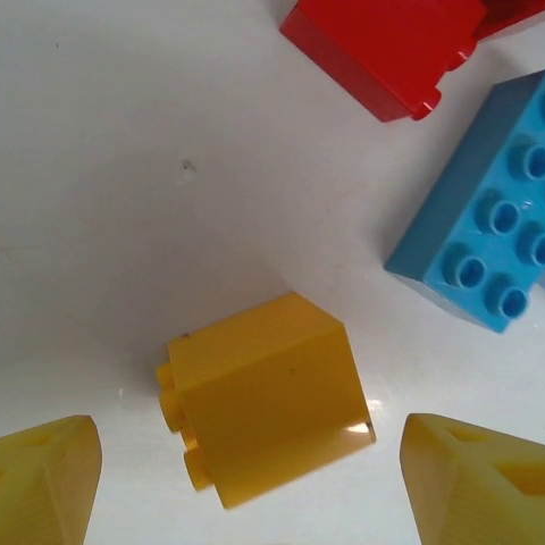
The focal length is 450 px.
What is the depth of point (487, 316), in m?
0.119
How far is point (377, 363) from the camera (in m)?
0.136
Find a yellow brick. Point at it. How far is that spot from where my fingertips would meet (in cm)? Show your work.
Where the fingertips would meet: pixel (250, 437), depth ≈ 9.4 cm
Yellow brick: pixel (265, 397), depth ≈ 9.4 cm
Forward = object depth - fingertip depth = 9.4 - 9.4 = 0.0 cm
Right of the fingertips ≈ 0.3 cm
Down from the fingertips ≈ -0.8 cm
Total distance = sqrt(forward^2 + right^2 + down^2) = sqrt(0.0^2 + 0.3^2 + (-0.8)^2) = 0.9 cm
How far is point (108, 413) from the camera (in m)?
0.120
